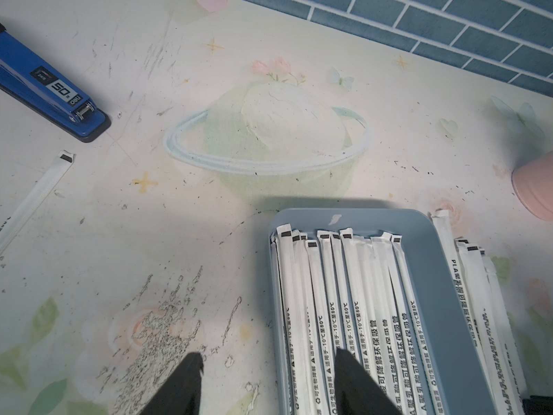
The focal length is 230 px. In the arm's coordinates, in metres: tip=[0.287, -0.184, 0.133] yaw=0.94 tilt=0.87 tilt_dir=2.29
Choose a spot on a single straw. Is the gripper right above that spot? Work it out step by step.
Single straw: at (15, 222)
Spot straight below the gripper: (232, 336)
Gap right in the picture ≈ -0.192 m
Gap up in the picture ≈ 0.088 m
Picture right, in the arm's axes = (cos(yaw), sin(yaw)) = (cos(0.94), sin(0.94)) = (0.590, 0.808)
Picture up, in the arm's axes = (-sin(yaw), cos(yaw)) = (-0.808, 0.590)
Move = gap right × picture right + gap up × picture up = -0.192 × (0.590, 0.808) + 0.088 × (-0.808, 0.590) = (-0.184, -0.103) m
Target = tip + move = (0.287, -0.184) + (-0.184, -0.103) = (0.103, -0.287) m
Length of the move = √((-0.184)² + (-0.103)²) = 0.211 m
Lined up (within 0.02 m)? 0.211 ≥ 0.02, so no
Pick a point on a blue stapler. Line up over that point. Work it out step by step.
Blue stapler: at (32, 86)
Spot straight below the gripper: (232, 336)
Gap right in the picture ≈ -0.189 m
Gap up in the picture ≈ 0.194 m
Picture right, in the arm's axes = (cos(yaw), sin(yaw)) = (cos(0.94), sin(0.94)) = (0.590, 0.808)
Picture up, in the arm's axes = (-sin(yaw), cos(yaw)) = (-0.808, 0.590)
Move = gap right × picture right + gap up × picture up = -0.189 × (0.590, 0.808) + 0.194 × (-0.808, 0.590) = (-0.268, -0.038) m
Target = tip + move = (0.287, -0.184) + (-0.268, -0.038) = (0.019, -0.222) m
Length of the move = √((-0.268)² + (-0.038)²) = 0.271 m
Lined up before the move (within 0.02 m)? 0.271 ≥ 0.02, so no
